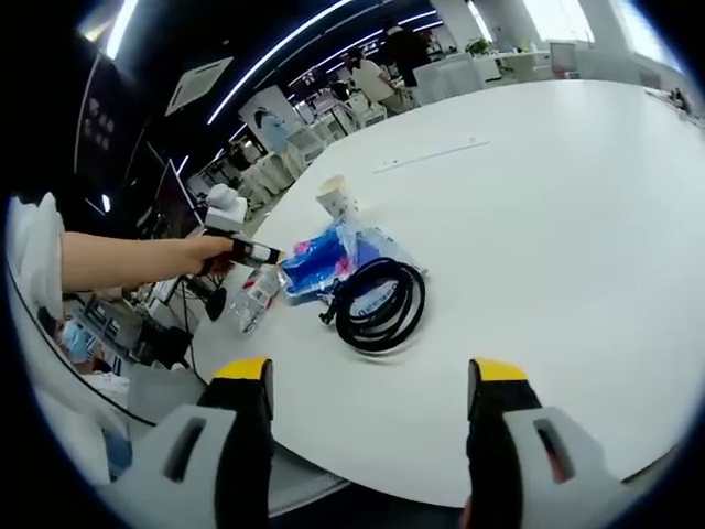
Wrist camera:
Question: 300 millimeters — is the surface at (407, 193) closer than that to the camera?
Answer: no

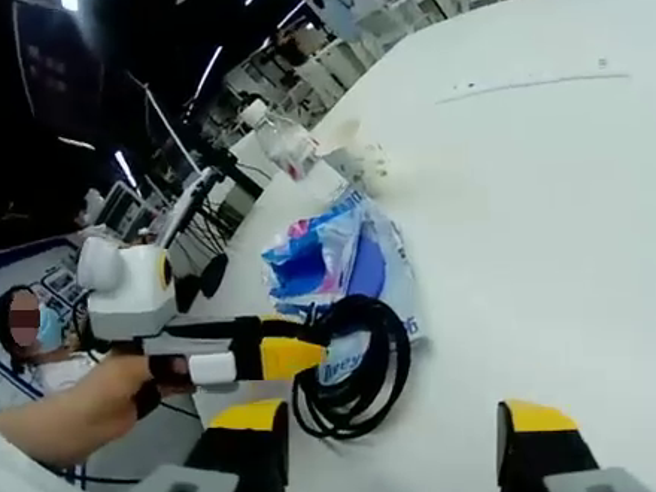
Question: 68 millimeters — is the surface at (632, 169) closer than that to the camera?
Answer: no

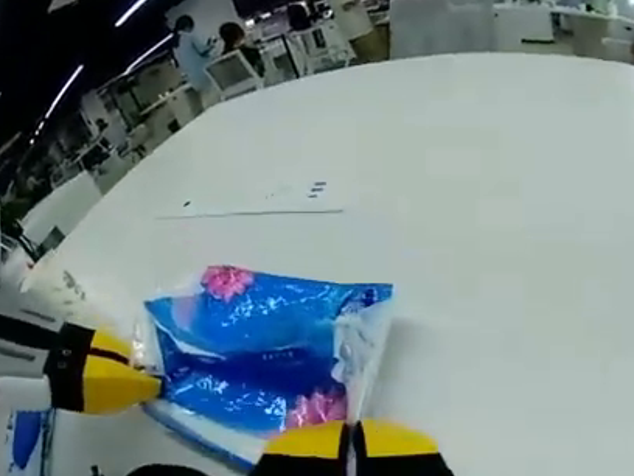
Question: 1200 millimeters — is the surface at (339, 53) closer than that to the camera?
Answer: no

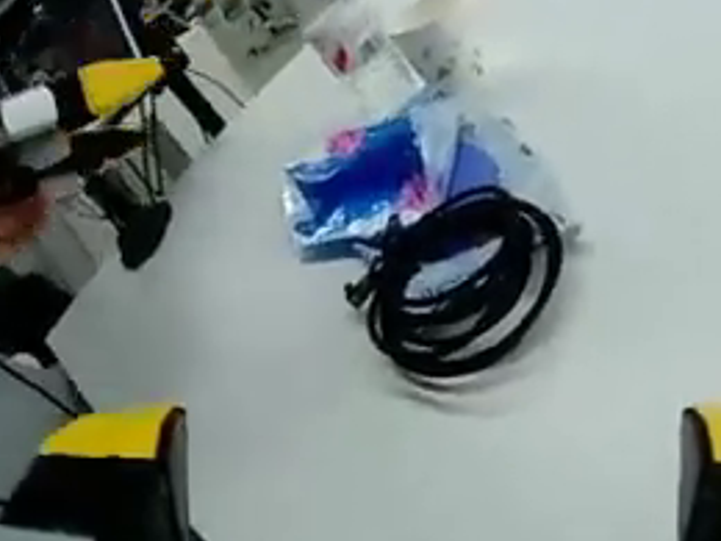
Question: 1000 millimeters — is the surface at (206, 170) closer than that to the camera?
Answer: yes

